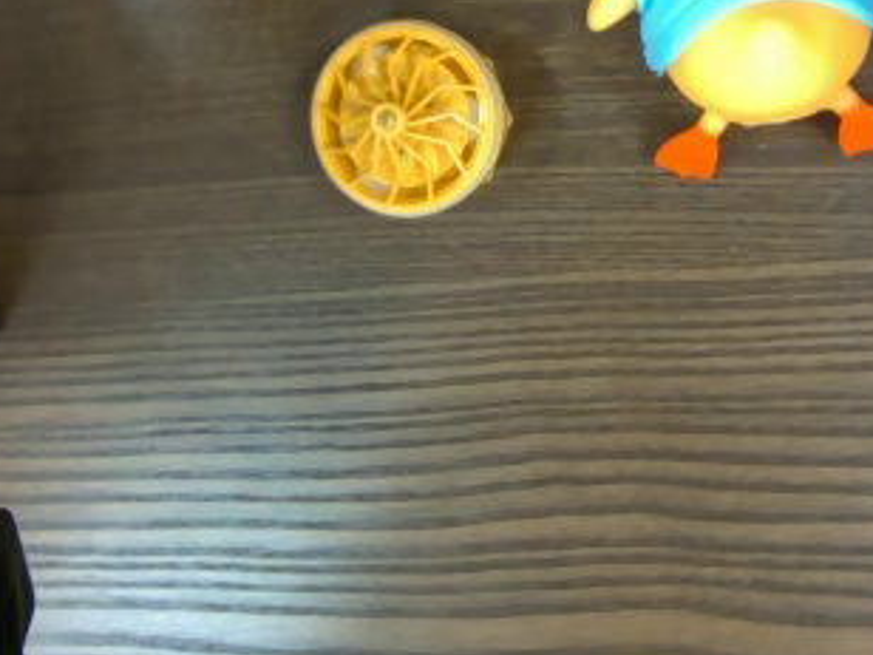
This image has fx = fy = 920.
### i wonder if the yellow toy wheel at (406, 112) is wider than 2 cm
True or false?
True.

### What depth would a depth sensor at the camera report for the yellow toy wheel at (406, 112)? Use cm.
Approx. 24 cm.

